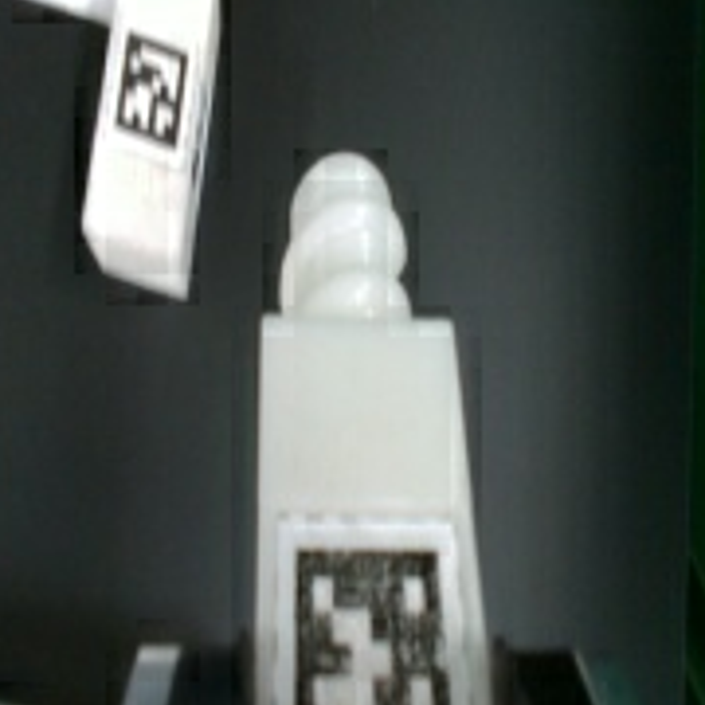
Question: Which is closer to where the photo was taken from, pixel 99,186 or pixel 644,287?
Answer: pixel 99,186

Question: Depth reading at pixel 111,573, in meters?
Answer: 0.206

Question: Estimate the distance between the camera and pixel 99,323. Measure in meters.
Answer: 0.213

Question: Judging from the image, how far is pixel 644,287 from pixel 244,240, in meters?
Answer: 0.161

